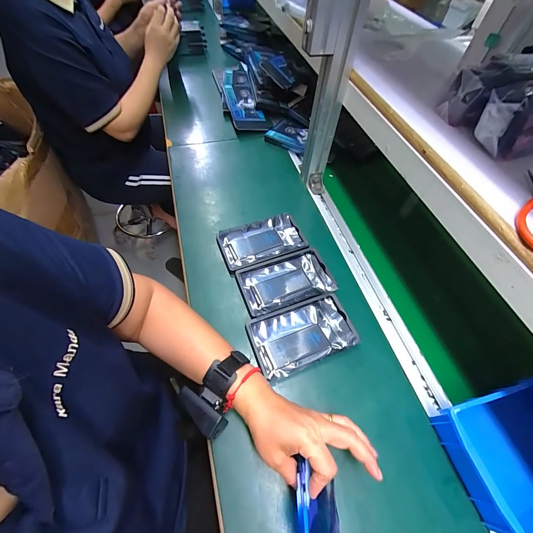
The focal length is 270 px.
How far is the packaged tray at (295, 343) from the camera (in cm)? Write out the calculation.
Opposite edges: (255, 357), (346, 316)
True size ≈ 15.7 cm
Size in the image = √((346 - 255)² + (357 - 316)²) = 100 px
Depth = focal length × true size / size in the image = 270 × 15.7 / 100 = 42.4 cm
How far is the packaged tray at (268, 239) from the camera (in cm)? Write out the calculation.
Opposite edges: (221, 253), (299, 228)
True size ≈ 15.8 cm
Size in the image = √((299 - 221)² + (253 - 228)²) = 82 px
Depth = focal length × true size / size in the image = 270 × 15.8 / 82 = 52.0 cm
